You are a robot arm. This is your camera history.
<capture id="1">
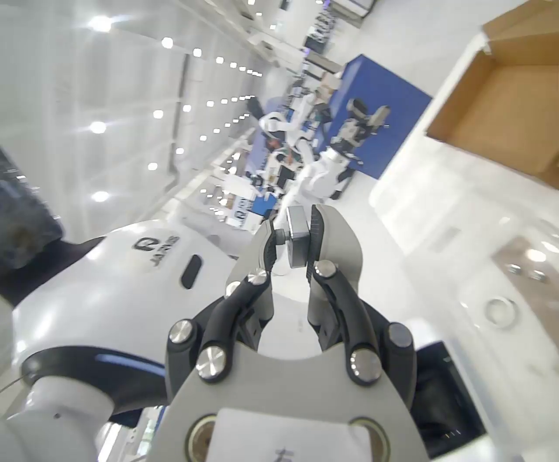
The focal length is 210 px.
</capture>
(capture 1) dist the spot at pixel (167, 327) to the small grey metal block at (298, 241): 25 cm
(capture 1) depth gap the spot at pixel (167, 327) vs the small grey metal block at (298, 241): 14 cm
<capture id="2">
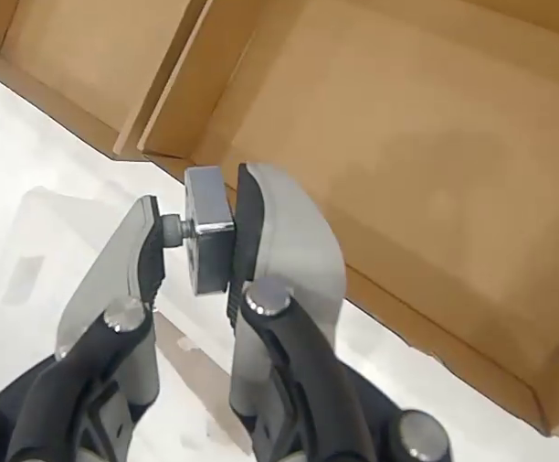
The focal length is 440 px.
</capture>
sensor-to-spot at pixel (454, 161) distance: 32 cm
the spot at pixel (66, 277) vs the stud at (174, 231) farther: the spot at pixel (66, 277)
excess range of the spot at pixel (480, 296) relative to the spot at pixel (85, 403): 25 cm
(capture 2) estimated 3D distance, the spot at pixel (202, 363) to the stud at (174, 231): 30 cm
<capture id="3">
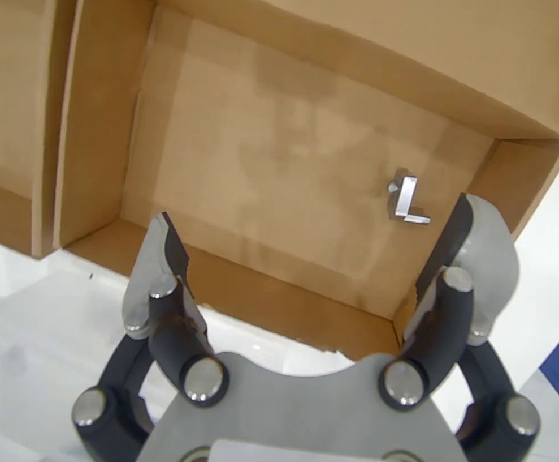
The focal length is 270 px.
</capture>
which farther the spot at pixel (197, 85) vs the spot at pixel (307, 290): the spot at pixel (307, 290)
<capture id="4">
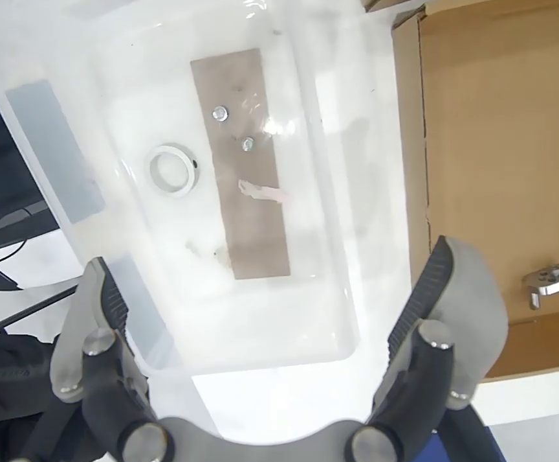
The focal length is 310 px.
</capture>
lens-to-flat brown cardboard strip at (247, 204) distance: 30 cm
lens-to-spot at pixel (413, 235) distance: 29 cm
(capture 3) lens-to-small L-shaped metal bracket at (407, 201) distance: 21 cm
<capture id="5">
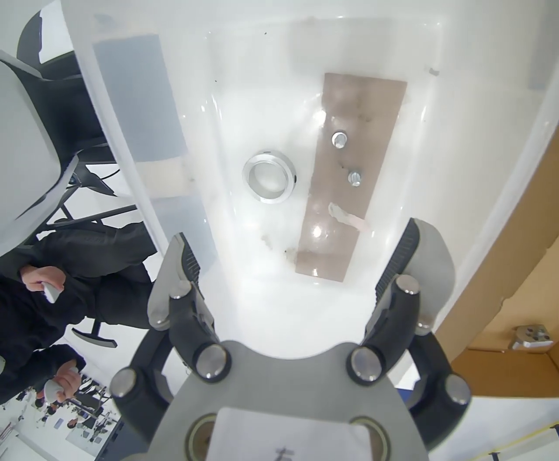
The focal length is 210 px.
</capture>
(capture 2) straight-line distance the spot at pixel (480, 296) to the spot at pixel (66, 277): 38 cm
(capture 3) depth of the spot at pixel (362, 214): 24 cm
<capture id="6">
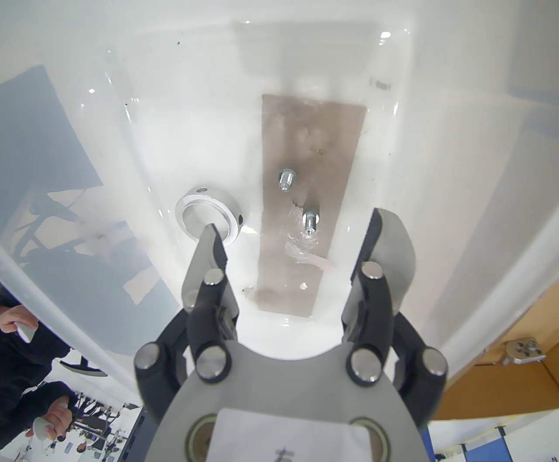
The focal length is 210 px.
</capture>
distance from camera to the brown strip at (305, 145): 13 cm
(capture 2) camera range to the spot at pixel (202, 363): 40 cm
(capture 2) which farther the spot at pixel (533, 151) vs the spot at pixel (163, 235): the spot at pixel (533, 151)
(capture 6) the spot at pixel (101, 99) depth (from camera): 12 cm
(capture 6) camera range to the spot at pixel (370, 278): 8 cm
